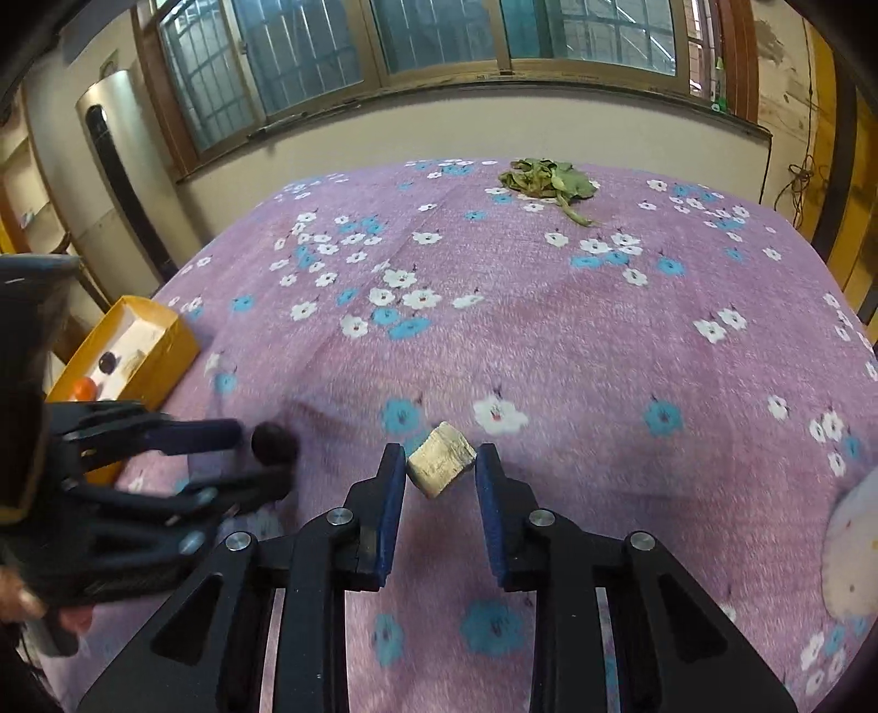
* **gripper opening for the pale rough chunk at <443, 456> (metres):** 0.016
